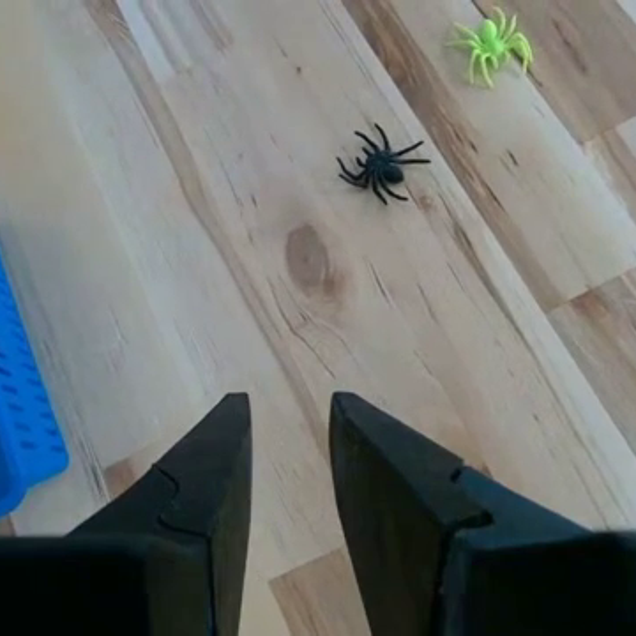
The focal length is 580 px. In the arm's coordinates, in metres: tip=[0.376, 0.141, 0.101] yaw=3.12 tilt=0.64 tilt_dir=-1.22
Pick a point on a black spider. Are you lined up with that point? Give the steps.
Black spider: pixel (382, 161)
Where the gripper would land if it went straight down: (348, 434)
Gap right in the image ≈ 0.018 m
Gap up in the image ≈ 0.106 m
Image right, in the arm's axes = (cos(yaw), sin(yaw)) = (cos(3.12), sin(3.12)) = (-1.000, 0.022)
Image up, in the arm's axes = (-sin(yaw), cos(yaw)) = (-0.022, -1.000)
Move = gap right × image right + gap up × image up = 0.018 × (-1.000, 0.022) + 0.106 × (-0.022, -1.000) = (-0.020, -0.106) m
Target = tip + move = (0.376, 0.141) + (-0.020, -0.106) = (0.356, 0.035) m
Distance to move = √((-0.020)² + (-0.106)²) = 0.108 m
Lined up (within 0.02 m)? 0.108 ≥ 0.02, so no
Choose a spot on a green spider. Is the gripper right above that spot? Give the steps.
Green spider: pixel (497, 41)
Where the gripper would land if it went straight down: (348, 434)
Gap right in the image ≈ 0.065 m
Gap up in the image ≈ 0.153 m
Image right, in the arm's axes = (cos(yaw), sin(yaw)) = (cos(3.12), sin(3.12)) = (-1.000, 0.022)
Image up, in the arm's axes = (-sin(yaw), cos(yaw)) = (-0.022, -1.000)
Move = gap right × image right + gap up × image up = 0.065 × (-1.000, 0.022) + 0.153 × (-0.022, -1.000) = (-0.068, -0.152) m
Target = tip + move = (0.376, 0.141) + (-0.068, -0.152) = (0.308, -0.011) m
Distance to move = √((-0.068)² + (-0.152)²) = 0.167 m
Lined up (within 0.02 m)? 0.167 ≥ 0.02, so no
